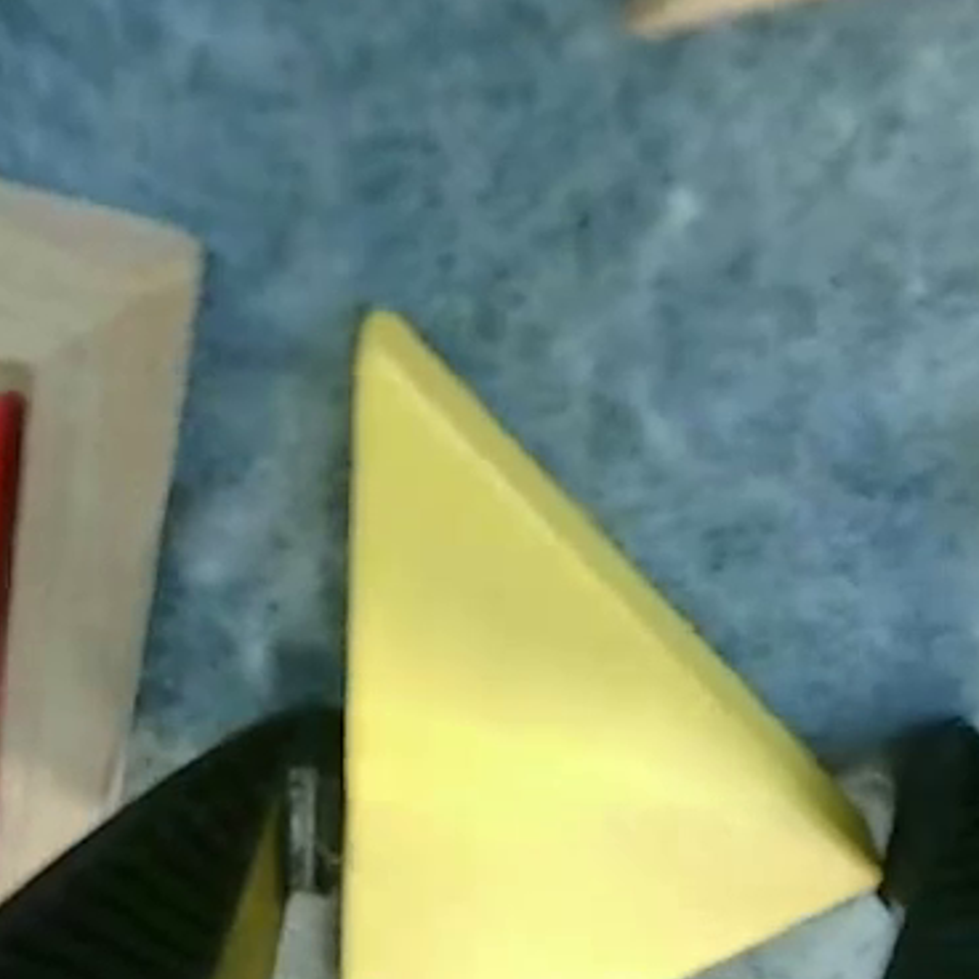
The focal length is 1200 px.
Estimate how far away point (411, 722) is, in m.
0.099
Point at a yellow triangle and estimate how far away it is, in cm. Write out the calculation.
Position in the image: (589, 820)
Endpoints: (349, 724), (785, 733)
Apparent size = √((785 − 349)² + (733 − 724)²) = 436 px
Actual size ≈ 3.6 cm
Distance = focal length × actual size / apparent size = 1200 × 3.6 / 436 = 9.9 cm
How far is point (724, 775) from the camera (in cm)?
9.9
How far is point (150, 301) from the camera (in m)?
0.080
